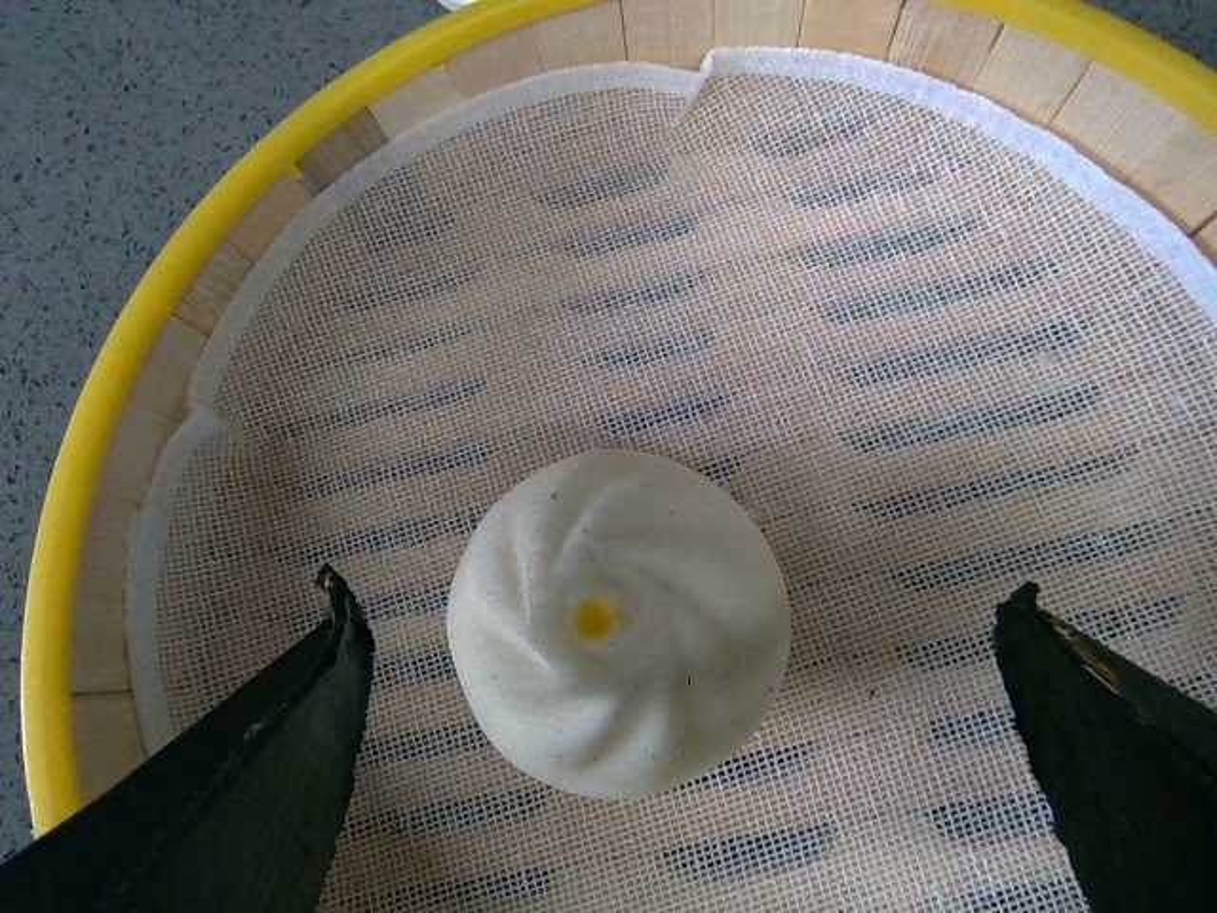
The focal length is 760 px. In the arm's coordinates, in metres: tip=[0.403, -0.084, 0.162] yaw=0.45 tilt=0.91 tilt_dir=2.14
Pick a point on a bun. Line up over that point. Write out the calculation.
Bun: pixel (620, 649)
Going straight down, the gripper lands at: (677, 639)
Gap right in the picture ≈ -0.008 m
Gap up in the picture ≈ -0.002 m
Picture right, in the arm's axes = (cos(yaw), sin(yaw)) = (cos(0.45), sin(0.45)) = (0.900, 0.435)
Picture up, in the arm's axes = (-sin(yaw), cos(yaw)) = (-0.435, 0.900)
Move = gap right · picture right + gap up · picture up = -0.008 · (0.900, 0.435) + (-0.002) · (-0.435, 0.900) = (-0.006, -0.005) m
Target = tip + move = (0.403, -0.084) + (-0.006, -0.005) = (0.397, -0.089) m
Length of the move = √((-0.006)² + (-0.005)²) = 0.008 m
Lined up to begin with (within 0.02 m)? 0.008 < 0.02, so yes
